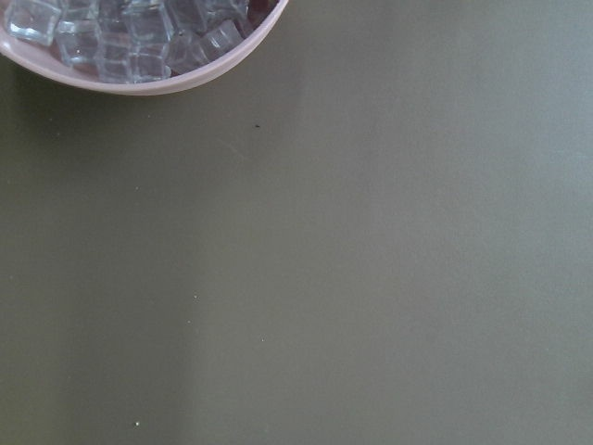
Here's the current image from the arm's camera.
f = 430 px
Seen from the camera, the spot at 517,350 lies at a depth of 33 centimetres.
Ranking the spot at 65,56 and the spot at 529,274 by depth, the farther comes out as the spot at 529,274.
The depth of the spot at 484,160 is 33 centimetres.
Seen from the camera, the spot at 465,92 lies at a depth of 32 centimetres.
From where the picture was taken, the spot at 556,258 is about 33 centimetres away.
The estimated depth of the spot at 106,133 from the camera is 31 centimetres.
